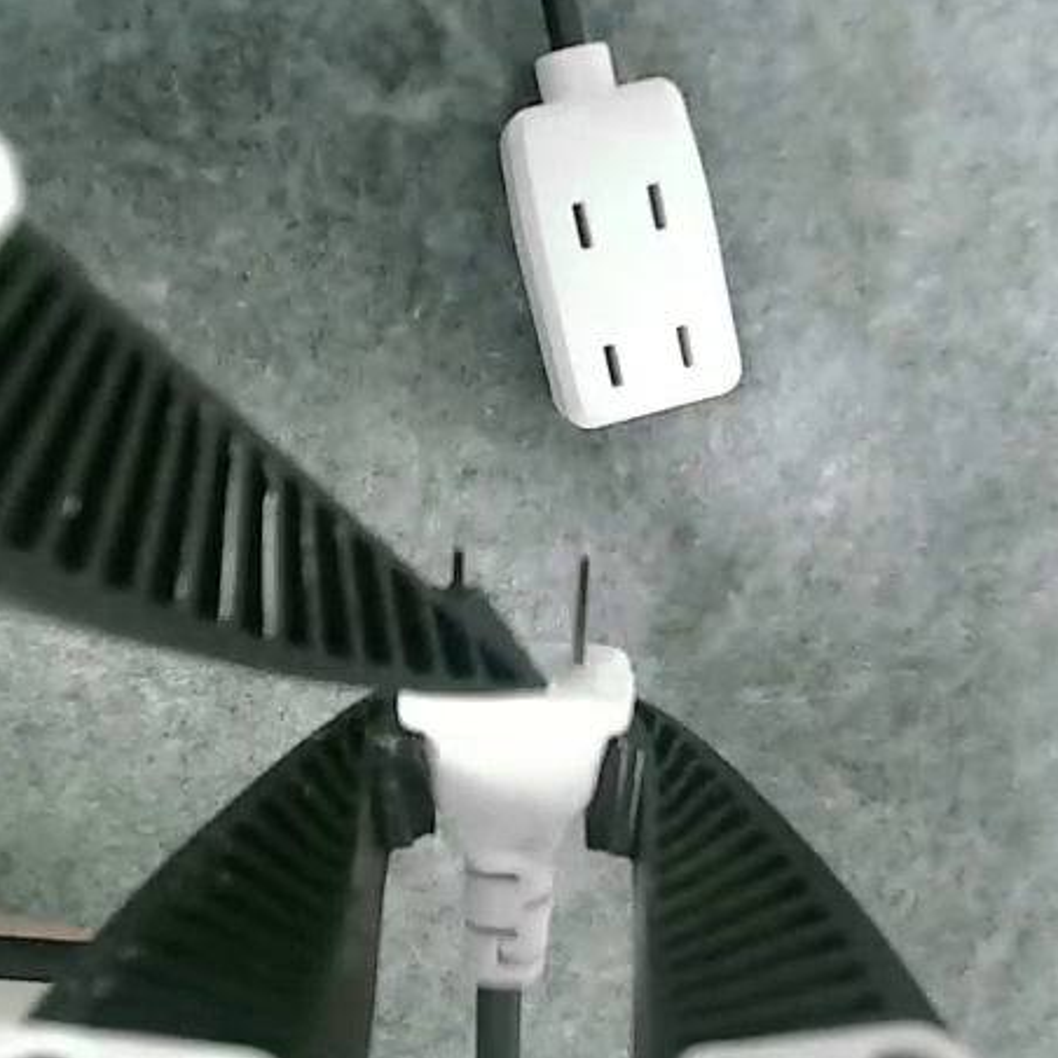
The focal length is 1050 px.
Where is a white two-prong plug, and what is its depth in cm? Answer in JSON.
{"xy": [506, 813], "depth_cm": 11.3}
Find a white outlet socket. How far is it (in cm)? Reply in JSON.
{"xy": [621, 251], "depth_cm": 16.4}
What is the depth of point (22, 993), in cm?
20.3
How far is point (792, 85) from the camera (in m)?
0.178
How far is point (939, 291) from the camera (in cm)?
19.0
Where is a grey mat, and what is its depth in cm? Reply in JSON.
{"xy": [1019, 272], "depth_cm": 19.1}
